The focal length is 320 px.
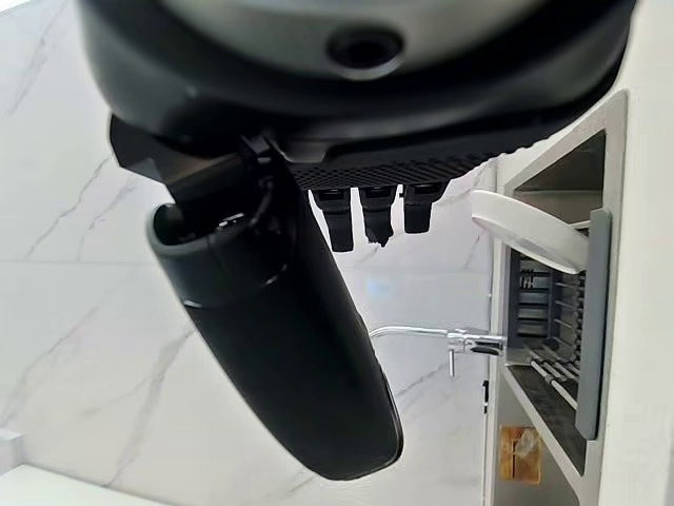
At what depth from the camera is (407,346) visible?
70.5cm

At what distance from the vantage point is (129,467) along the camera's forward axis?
0.889 m

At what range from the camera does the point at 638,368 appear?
0.635ft

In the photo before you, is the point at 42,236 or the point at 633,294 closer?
the point at 633,294

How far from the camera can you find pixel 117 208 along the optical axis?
844mm

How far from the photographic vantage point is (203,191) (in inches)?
2.11

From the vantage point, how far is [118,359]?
86.9cm

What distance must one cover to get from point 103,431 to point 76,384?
0.157 meters

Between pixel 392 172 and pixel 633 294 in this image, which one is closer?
pixel 392 172

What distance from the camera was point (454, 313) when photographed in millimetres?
674

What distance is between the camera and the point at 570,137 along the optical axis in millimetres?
308

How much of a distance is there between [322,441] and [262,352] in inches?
1.08

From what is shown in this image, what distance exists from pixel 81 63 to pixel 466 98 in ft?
3.825

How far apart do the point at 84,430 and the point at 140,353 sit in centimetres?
32.5

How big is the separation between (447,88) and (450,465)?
83.3 cm

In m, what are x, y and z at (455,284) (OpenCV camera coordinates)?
(0.251, 0.045, 0.670)

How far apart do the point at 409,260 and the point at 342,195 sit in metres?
0.580

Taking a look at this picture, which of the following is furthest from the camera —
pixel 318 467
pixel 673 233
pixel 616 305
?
pixel 616 305

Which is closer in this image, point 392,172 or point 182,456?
point 392,172

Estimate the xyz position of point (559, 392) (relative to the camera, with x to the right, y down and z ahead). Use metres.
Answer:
(0.263, 0.153, 0.373)

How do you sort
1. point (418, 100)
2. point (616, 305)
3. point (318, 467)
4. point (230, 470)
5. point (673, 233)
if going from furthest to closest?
point (230, 470)
point (616, 305)
point (673, 233)
point (318, 467)
point (418, 100)

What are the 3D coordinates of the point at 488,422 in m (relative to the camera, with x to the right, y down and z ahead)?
(0.316, 0.331, 0.661)

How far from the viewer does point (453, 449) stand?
69.1 centimetres
